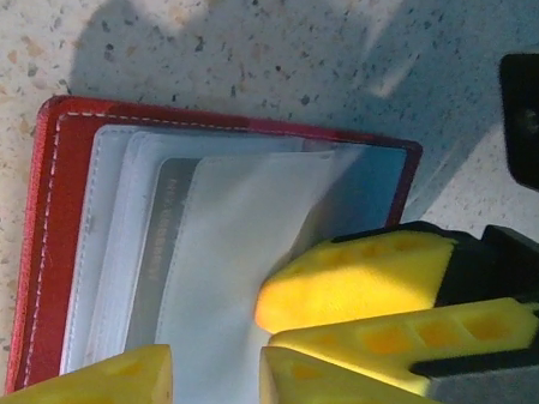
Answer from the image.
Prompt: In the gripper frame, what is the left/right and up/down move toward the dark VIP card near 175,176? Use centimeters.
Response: To line the gripper up with the dark VIP card near 175,176 in its own frame, it should move 0.9 cm left and 2.8 cm up.

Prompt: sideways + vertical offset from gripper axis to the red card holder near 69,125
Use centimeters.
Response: The in-plane displacement from the gripper axis to the red card holder near 69,125 amounts to 2.8 cm left and 4.5 cm up.

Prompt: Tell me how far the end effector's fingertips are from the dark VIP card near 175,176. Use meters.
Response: The fingertips are 0.043 m from the dark VIP card near 175,176.

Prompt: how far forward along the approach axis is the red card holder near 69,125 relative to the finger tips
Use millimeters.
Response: Estimated 18 mm.

